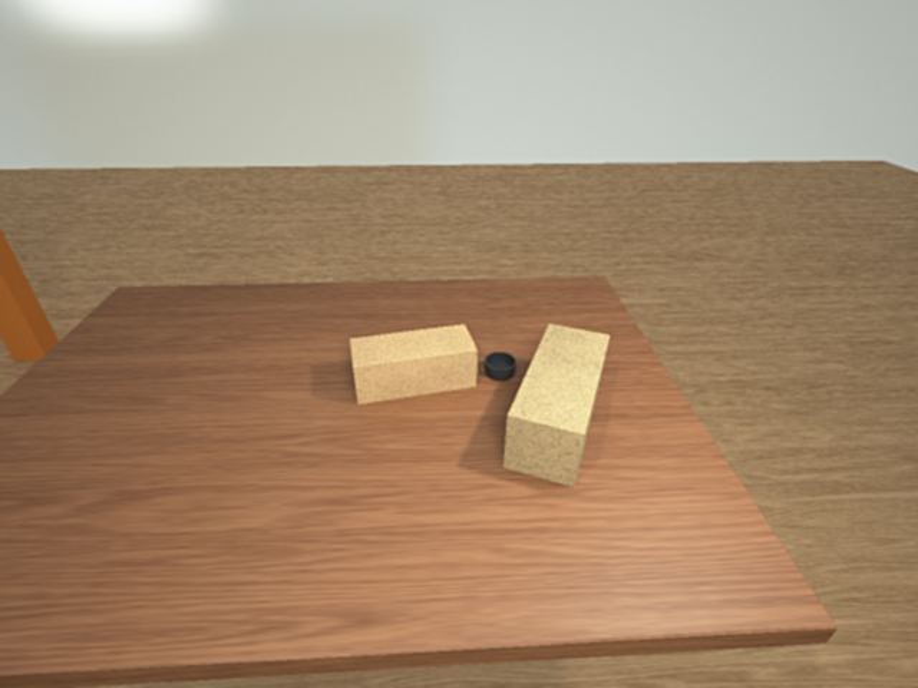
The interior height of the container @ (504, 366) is 0.016 meters.
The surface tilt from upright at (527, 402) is 90°.
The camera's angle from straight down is 56°.
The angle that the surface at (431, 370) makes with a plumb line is 0°.
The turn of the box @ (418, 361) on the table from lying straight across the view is 14°.
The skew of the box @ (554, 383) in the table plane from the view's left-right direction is 69°.
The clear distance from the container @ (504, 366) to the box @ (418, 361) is 0.019 meters.
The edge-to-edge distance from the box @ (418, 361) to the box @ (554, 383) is 0.078 meters.
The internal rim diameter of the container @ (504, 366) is 0.040 meters.
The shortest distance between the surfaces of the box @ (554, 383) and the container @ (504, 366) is 0.035 meters.
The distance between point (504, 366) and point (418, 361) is 0.143 meters.
